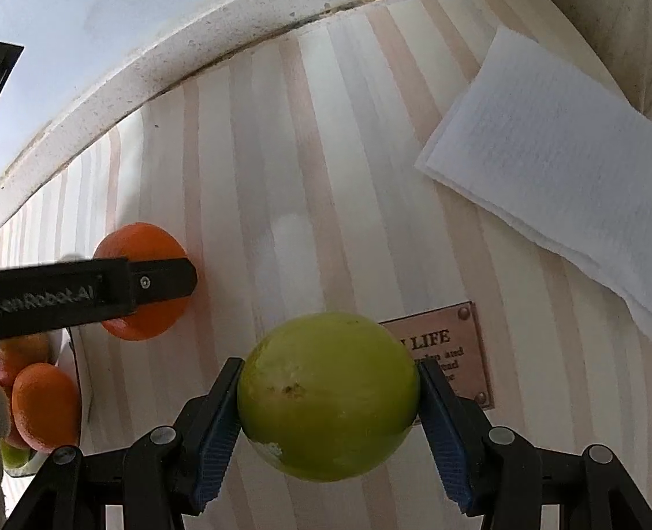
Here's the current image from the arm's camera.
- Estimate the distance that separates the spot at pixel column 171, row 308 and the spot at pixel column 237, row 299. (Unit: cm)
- 3.4 cm.
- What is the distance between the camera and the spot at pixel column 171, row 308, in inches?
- 6.2 in.
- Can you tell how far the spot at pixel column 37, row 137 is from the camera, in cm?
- 22.7 cm.
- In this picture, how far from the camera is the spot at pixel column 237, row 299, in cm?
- 17.6 cm.
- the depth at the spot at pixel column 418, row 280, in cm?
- 15.0 cm.
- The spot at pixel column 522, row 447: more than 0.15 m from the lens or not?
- No.
